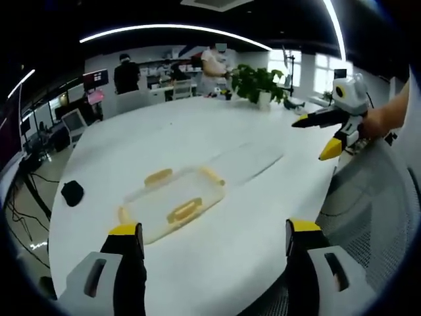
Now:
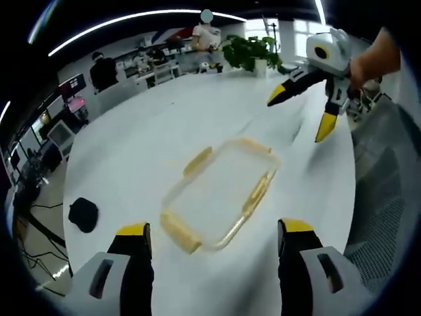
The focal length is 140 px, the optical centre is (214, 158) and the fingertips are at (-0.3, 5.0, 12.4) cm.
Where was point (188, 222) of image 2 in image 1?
[134, 217]
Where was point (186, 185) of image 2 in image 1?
[147, 192]
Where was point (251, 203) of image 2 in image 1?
[177, 218]
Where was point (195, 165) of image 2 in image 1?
[155, 180]
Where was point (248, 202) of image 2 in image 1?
[172, 216]
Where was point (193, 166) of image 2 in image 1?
[152, 179]
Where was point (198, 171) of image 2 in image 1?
[160, 184]
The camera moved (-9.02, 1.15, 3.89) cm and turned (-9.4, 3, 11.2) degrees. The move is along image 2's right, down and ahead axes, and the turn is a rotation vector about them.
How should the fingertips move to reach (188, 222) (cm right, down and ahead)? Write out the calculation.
In image 1: (134, 217)
Lens distortion: too large to triangulate
Depth ≈ 16.3 cm
Right of the camera ≈ -3.3 cm
Down from the camera ≈ 8.2 cm
Offset = (right, down, depth) - fingertips = (-3.3, 8.2, 16.3) - (-0.3, 5.0, 12.4) = (-3.0, 3.2, 3.9) cm
Would closing now pinch that exact spot? no
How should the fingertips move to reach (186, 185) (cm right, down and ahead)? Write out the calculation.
In image 1: (147, 192)
Lens distortion: too large to triangulate
Depth ≈ 20.7 cm
Right of the camera = (x - centre x) * depth / focal length = (186 - 214) * 20.7 / 140 = -4.1 cm
Down from the camera = (y - centre y) * depth / focal length = (185 - 158) * 20.7 / 140 = 4.0 cm
Offset = (right, down, depth) - fingertips = (-4.1, 4.0, 20.7) - (-0.3, 5.0, 12.4) = (-3.8, -1.0, 8.3) cm
Would closing now pinch that exact spot? no
